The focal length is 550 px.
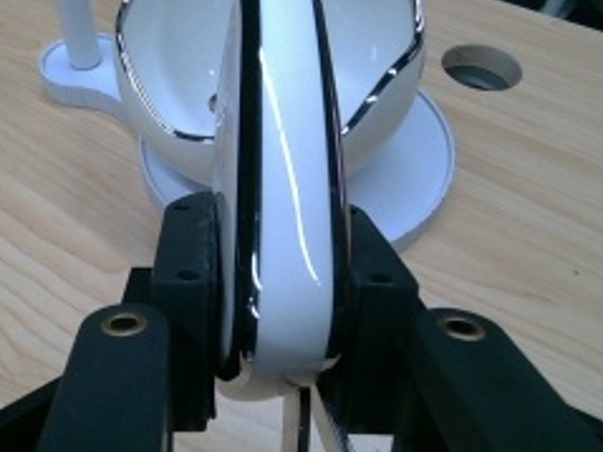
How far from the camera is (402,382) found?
0.254ft

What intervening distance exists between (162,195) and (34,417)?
0.694 feet

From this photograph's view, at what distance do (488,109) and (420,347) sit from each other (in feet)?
1.009

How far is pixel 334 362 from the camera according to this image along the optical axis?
0.260 ft

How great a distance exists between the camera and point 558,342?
10.13 inches

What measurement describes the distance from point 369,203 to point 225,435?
128 millimetres

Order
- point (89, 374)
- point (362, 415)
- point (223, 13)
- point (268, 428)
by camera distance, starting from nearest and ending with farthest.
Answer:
point (89, 374)
point (362, 415)
point (268, 428)
point (223, 13)

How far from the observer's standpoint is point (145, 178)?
27.6 centimetres

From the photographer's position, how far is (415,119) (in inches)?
12.57

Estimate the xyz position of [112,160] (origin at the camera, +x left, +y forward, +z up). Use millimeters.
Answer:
(107, 298, 37)

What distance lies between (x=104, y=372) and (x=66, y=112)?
0.298 m

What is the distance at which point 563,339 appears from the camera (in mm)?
259

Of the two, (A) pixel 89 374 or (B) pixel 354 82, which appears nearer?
(A) pixel 89 374

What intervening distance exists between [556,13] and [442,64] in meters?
1.410

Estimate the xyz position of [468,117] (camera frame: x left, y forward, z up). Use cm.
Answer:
(-9.7, 34.6, 6.5)

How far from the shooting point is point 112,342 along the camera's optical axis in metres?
0.065

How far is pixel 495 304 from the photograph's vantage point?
266 mm

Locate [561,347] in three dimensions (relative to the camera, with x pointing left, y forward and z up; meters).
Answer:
(-0.110, 0.256, -0.052)

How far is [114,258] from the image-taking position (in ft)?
0.847

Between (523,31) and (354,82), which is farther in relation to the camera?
(523,31)

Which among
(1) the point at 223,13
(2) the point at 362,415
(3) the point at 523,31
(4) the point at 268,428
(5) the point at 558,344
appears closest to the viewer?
(2) the point at 362,415
